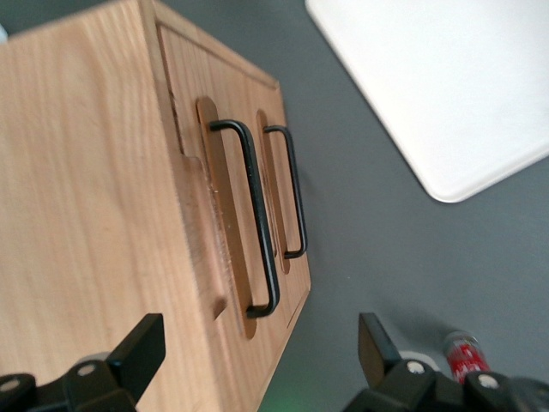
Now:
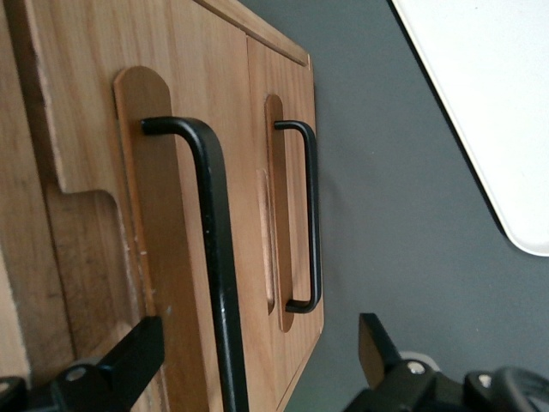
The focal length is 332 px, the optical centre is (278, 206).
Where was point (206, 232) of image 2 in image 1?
[249, 175]
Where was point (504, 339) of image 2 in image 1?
[440, 268]
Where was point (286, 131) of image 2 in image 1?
[270, 134]
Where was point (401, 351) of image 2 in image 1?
[371, 293]
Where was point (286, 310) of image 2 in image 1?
[285, 257]
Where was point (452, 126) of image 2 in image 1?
[382, 121]
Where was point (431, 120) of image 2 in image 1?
[367, 119]
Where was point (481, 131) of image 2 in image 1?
[401, 123]
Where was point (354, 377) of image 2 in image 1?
[340, 322]
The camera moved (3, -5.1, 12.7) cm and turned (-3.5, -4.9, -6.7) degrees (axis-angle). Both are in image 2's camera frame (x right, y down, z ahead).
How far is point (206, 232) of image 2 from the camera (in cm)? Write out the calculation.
In image 1: (249, 175)
Lens distortion: small
Without the rotation = (249, 175) rotated by (3.5, 4.9, 6.7) degrees = (282, 153)
Disparity in y = 153 − 232 = -79 px
Pixels from centre = 153 − 206 = -53 px
Depth = (focal length × move down − pixels from centre × move ahead) ÷ disparity = (332 × (-5.1) − (-53) × 12.7) ÷ (-79) = (-1693.2 − (-673.1)) ÷ (-79) = -1020.1 ÷ (-79) = 12.9 cm
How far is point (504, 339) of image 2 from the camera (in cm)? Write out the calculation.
In image 1: (440, 268)
Lens distortion: small
Without the rotation = (440, 268) rotated by (3.5, 4.9, 6.7) degrees = (467, 270)
Disparity in y = 270 − 339 = -69 px
Pixels from centre = 270 − 206 = 64 px
Depth = (focal length × move down − pixels from centre × move ahead) ÷ disparity = (332 × (-5.1) − 64 × 12.7) ÷ (-69) = (-1693.2 − 812.8) ÷ (-69) = -2506 ÷ (-69) = 36.3 cm
